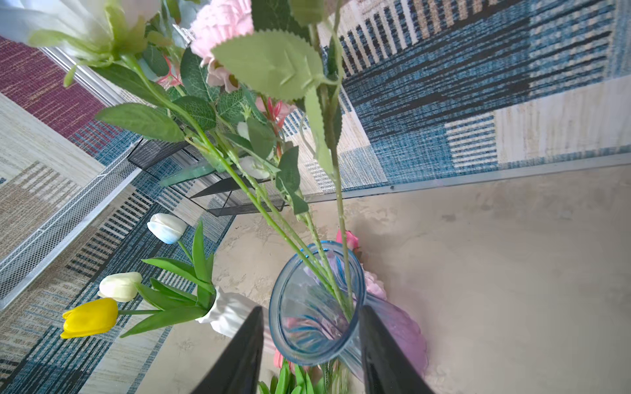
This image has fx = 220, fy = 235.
Best lateral move for the gripper to clear the yellow tulip located at (90, 319): right.
Vertical direction in the photo, the white tulip located at (117, 286) to the frilly pink carnation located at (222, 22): up.
direction to move the frilly pink carnation to reach the yellow tulip located at (90, 319), left or right: left
The yellow tulip located at (90, 319), as compared with the white ribbed vase, is found further to the left in the image.
the white ribbed vase is the destination; in depth from the camera, the frilly pink carnation goes farther
direction to move the white tulip located at (117, 286) to reach the white ribbed vase, left or right: right
